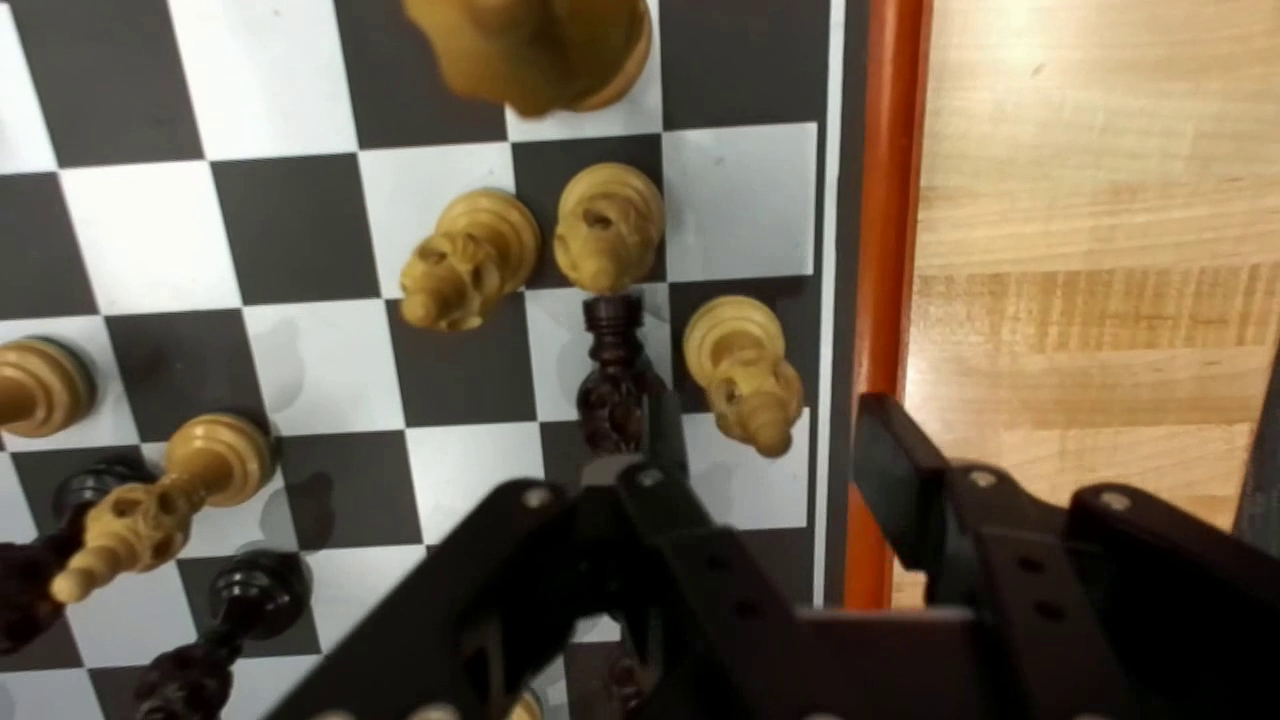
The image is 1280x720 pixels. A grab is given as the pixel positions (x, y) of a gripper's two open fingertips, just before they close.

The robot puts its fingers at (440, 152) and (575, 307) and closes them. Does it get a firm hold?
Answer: No

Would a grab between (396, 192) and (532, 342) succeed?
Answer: Yes

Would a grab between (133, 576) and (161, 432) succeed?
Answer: Yes

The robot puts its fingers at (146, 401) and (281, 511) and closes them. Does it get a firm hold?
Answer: No

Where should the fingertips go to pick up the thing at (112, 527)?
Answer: [[89, 459], [221, 566]]

